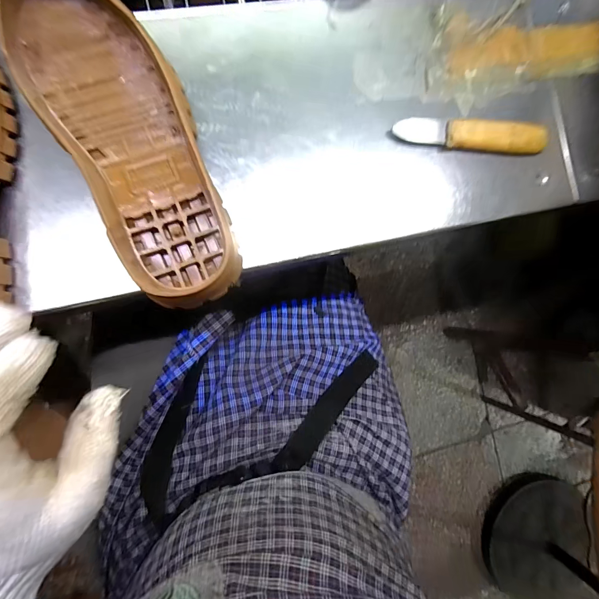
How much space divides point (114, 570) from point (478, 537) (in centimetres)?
117.9

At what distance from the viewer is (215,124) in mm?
300

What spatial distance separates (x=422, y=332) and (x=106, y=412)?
1.027m

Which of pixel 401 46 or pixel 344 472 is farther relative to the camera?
pixel 344 472

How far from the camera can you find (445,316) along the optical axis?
1.099 m

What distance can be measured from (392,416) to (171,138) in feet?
1.337

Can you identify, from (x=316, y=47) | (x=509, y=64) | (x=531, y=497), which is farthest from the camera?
(x=531, y=497)

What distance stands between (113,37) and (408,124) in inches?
10.47

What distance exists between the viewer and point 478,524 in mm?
1096

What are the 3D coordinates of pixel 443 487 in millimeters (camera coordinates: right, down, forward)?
(465, 608, 1088)

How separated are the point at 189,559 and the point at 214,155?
0.341 meters

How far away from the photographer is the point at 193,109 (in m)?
0.296

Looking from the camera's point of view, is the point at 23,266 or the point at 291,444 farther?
the point at 291,444

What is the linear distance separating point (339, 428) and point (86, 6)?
48.0 cm

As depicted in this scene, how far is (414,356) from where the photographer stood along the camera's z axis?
1.079 metres

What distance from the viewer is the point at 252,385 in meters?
0.404

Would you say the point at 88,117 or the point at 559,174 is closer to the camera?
the point at 88,117

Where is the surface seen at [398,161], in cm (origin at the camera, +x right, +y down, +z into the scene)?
(9.7, -13.4, 32.8)

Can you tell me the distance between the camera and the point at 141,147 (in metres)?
0.278

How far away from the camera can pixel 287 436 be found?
1.311 ft

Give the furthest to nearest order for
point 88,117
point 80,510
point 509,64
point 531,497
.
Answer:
point 531,497, point 509,64, point 88,117, point 80,510

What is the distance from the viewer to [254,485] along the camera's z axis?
1.133 ft

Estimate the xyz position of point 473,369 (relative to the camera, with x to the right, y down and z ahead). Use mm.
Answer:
(566, 228, 1098)
